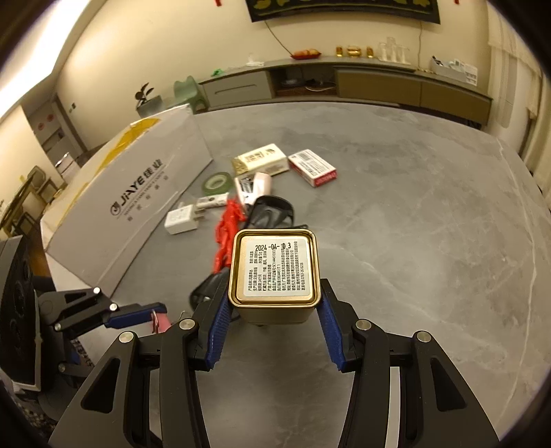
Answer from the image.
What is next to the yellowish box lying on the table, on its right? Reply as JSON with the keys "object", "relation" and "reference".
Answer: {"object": "red and white box", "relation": "next to", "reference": "yellowish box"}
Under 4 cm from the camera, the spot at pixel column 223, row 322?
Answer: no
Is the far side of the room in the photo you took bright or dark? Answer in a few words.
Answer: Fairly bright.
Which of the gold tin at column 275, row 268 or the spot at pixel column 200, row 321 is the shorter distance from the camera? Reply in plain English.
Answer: From the camera's viewpoint, the closer of the gold tin at column 275, row 268 and the spot at pixel column 200, row 321 is the spot at pixel column 200, row 321.
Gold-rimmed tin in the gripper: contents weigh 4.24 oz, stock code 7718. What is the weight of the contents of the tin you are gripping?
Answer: The contents of the tin weigh 4.24 oz.
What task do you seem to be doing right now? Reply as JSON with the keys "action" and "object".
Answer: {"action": "holding up between the gripper fingers", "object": "gold tin with a printed white label"}
